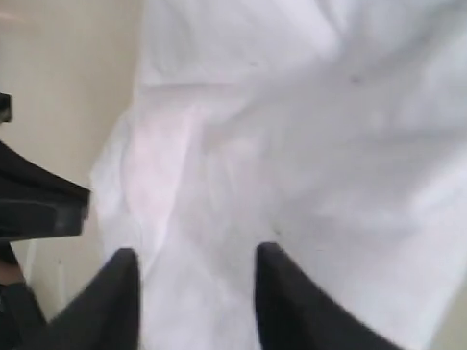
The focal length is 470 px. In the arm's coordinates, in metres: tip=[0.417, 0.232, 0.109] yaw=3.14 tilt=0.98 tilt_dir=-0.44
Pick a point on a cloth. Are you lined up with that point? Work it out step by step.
Cloth: pixel (318, 115)
Going straight down, the gripper lands at: (416, 246)
Error right in the image: about -0.043 m
Error up in the image: about 0.053 m
Image right, in the arm's axes = (cos(yaw), sin(yaw)) = (cos(3.14), sin(3.14)) = (-1.000, 0.002)
Image up, in the arm's axes = (-sin(yaw), cos(yaw)) = (-0.002, -1.000)
Move = error right * image right + error up * image up = -0.043 * (-1.000, 0.002) + 0.053 * (-0.002, -1.000) = (0.043, -0.053) m
Goal = tip + move = (0.417, 0.232) + (0.043, -0.053) = (0.460, 0.179) m
Length of the move = sqrt(0.043^2 + (-0.053)^2) = 0.068 m
Lined up (within 0.02 m)? 0.068 >= 0.02, so no
